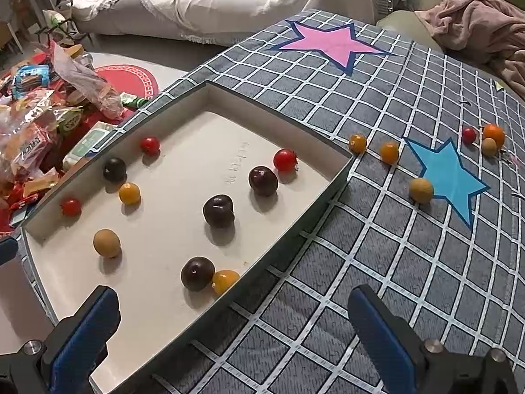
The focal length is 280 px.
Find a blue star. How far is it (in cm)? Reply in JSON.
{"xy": [443, 168], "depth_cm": 24.9}
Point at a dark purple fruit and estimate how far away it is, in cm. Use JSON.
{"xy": [198, 272], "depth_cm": 20.2}
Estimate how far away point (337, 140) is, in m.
0.288
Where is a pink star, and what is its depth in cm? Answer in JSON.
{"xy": [339, 45], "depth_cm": 41.1}
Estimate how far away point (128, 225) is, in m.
0.257
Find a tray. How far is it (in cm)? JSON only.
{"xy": [215, 134], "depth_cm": 30.8}
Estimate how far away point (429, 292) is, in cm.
18.7
